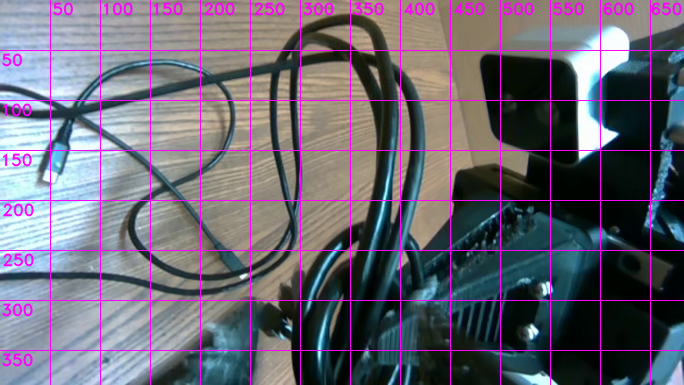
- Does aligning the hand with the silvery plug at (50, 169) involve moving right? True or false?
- false
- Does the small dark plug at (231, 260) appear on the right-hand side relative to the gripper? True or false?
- false
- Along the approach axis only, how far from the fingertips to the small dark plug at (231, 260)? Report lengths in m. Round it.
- 0.20 metres more.
